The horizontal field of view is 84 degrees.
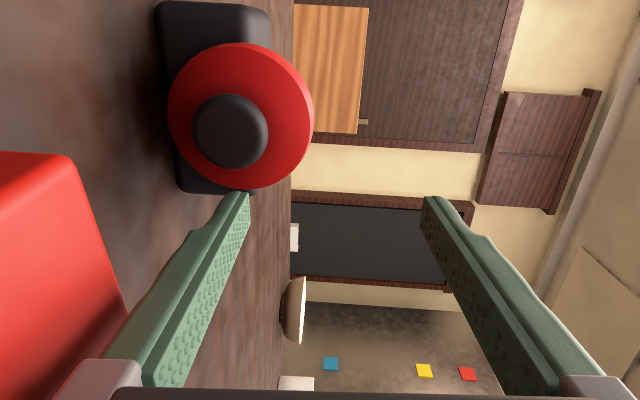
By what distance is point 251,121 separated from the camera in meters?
0.143

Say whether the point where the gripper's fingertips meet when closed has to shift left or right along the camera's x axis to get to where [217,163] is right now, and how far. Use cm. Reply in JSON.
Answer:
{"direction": "left", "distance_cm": 5.1}

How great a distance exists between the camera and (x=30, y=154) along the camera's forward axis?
0.261 ft

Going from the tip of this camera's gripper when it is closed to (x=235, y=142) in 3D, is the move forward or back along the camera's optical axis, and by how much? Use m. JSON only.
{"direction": "back", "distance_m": 0.021}

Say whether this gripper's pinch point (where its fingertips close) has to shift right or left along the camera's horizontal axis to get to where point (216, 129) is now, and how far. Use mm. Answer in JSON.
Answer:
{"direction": "left", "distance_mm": 50}

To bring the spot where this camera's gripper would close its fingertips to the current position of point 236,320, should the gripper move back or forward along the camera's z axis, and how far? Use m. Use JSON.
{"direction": "forward", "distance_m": 0.214}

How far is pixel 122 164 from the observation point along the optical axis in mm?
152

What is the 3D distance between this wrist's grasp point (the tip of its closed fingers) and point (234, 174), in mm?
51

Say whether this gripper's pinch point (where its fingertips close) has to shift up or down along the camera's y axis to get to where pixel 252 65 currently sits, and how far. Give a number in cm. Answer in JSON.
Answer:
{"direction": "up", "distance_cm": 6.2}

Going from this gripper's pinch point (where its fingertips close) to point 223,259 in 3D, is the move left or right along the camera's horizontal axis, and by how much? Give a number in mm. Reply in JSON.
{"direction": "left", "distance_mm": 41}

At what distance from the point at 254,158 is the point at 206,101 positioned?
0.096ft

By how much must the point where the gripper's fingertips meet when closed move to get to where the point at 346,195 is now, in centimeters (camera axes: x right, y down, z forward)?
(21.8, -4.3, 284.0)

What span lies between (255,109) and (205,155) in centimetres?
3.0

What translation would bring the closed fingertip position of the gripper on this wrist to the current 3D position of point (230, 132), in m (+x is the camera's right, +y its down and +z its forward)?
(-0.044, -0.032, -0.023)

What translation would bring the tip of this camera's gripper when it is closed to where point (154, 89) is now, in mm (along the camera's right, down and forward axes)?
(-89, -59, 7)

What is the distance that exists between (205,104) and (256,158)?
0.096ft

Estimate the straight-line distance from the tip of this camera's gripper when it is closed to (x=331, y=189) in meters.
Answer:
2.888

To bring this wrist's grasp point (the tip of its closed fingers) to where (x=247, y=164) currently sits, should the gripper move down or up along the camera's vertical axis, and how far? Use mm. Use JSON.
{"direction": "up", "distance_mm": 20}

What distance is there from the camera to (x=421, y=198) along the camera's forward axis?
9.941 feet

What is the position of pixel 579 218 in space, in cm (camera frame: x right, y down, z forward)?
(217.3, 15.5, 296.4)
